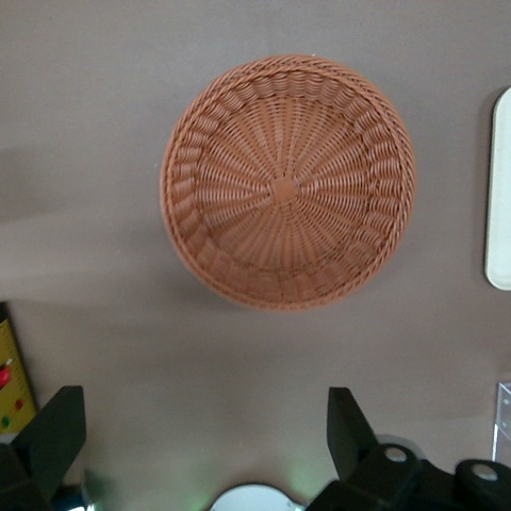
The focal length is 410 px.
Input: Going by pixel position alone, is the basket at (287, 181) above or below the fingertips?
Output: Above
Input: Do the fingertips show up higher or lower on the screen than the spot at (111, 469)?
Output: Higher
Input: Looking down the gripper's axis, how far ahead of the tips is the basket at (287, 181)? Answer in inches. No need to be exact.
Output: Around 14 inches
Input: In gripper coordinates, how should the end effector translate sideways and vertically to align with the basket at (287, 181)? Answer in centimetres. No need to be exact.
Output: 7 centimetres to the right, 9 centimetres up
